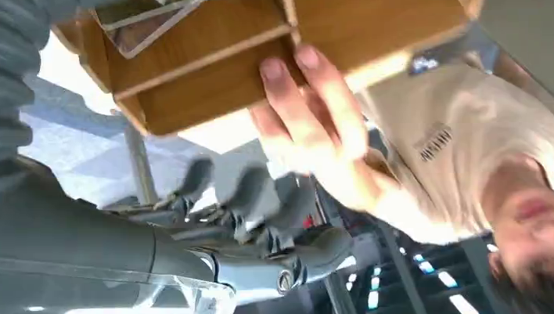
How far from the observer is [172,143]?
2.28m

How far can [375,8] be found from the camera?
0.726 feet

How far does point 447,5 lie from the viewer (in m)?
0.21

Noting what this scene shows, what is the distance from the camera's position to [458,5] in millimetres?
214

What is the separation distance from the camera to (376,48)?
0.714 ft

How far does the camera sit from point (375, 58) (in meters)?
0.22

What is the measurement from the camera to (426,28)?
215 mm

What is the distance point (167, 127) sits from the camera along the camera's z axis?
0.22 metres

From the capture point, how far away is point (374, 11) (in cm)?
22.1
